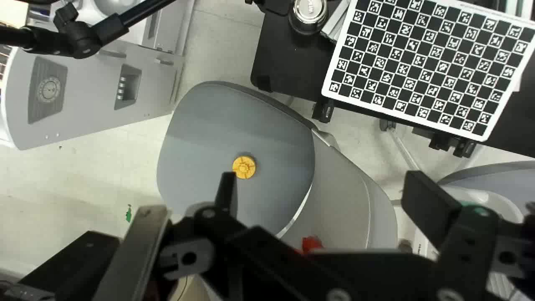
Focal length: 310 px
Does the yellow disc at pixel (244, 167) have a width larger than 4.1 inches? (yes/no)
No
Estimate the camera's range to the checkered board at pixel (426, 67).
557 millimeters.
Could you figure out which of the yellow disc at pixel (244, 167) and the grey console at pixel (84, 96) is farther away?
I think the yellow disc.
